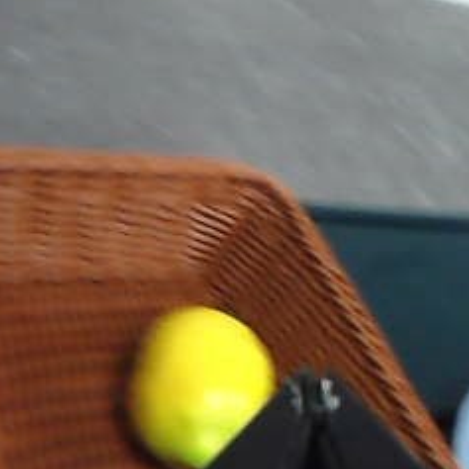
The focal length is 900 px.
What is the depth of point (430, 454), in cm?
37.0
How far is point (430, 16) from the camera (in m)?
0.923
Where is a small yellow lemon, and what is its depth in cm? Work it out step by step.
Position in the image: (196, 382)
Opposite edges: (139, 440), (244, 325)
Size in pixels = √((244 − 139)² + (440 − 325)²) = 156 px
True size ≈ 6.2 cm
Depth = focal length × true size ÷ size in pixels = 900 × 6.2 ÷ 156 = 35.8 cm
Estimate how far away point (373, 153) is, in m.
0.662
